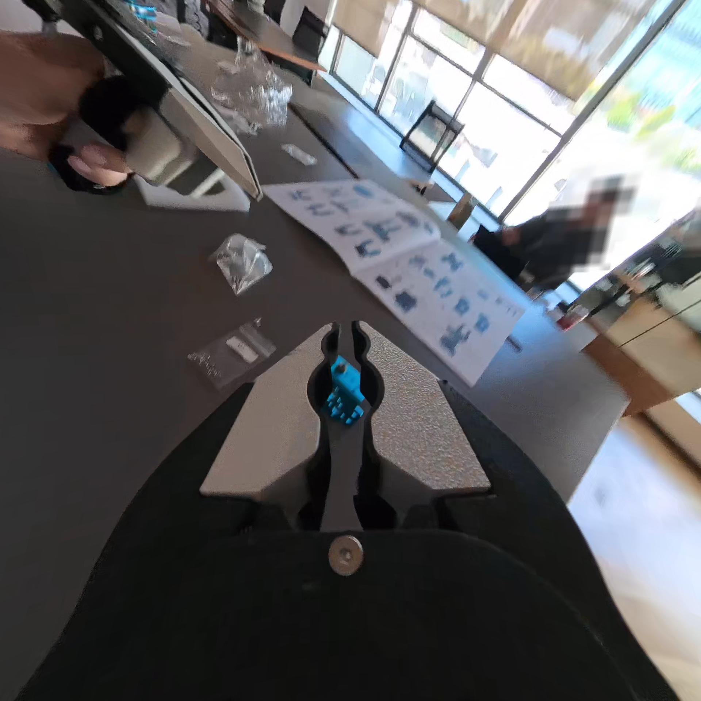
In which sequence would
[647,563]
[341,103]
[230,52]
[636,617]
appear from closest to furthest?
[230,52]
[636,617]
[647,563]
[341,103]

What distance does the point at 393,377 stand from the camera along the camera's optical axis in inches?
3.82

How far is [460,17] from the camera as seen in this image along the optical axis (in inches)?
120.27

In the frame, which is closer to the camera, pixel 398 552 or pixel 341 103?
pixel 398 552

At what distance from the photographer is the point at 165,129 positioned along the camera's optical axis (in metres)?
0.18

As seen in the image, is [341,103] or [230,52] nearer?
[230,52]

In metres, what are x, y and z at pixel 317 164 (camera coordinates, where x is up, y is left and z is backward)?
(0.359, 0.064, -0.569)

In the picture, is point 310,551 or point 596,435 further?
point 596,435

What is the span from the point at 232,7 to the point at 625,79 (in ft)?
11.04

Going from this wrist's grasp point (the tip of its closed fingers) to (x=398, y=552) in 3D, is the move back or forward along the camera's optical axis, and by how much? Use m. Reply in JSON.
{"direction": "back", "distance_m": 0.103}

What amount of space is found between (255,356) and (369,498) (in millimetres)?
152

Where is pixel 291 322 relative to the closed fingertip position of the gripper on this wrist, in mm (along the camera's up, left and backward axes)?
(16, 59, -152)

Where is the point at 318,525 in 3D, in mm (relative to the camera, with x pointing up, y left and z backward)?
(-121, 22, -203)

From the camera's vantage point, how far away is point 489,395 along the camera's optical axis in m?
0.36

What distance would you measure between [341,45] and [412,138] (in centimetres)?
309.0

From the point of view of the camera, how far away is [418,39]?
3.44 meters

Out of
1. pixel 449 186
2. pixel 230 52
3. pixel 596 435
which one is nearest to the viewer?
pixel 596 435

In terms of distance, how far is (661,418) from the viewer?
249.8 centimetres

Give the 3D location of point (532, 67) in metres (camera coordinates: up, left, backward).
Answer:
(2.644, -1.703, -2.747)

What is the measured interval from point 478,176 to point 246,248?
154.59 inches

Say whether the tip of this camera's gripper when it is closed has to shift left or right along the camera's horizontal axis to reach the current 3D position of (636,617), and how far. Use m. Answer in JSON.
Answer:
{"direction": "right", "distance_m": 1.364}

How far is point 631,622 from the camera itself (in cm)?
137.4

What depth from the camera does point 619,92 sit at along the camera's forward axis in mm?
2398

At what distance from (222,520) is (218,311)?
0.817 ft

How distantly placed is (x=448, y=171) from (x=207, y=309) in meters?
4.19

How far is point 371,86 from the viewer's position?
4.09 meters

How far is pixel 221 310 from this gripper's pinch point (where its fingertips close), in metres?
0.18
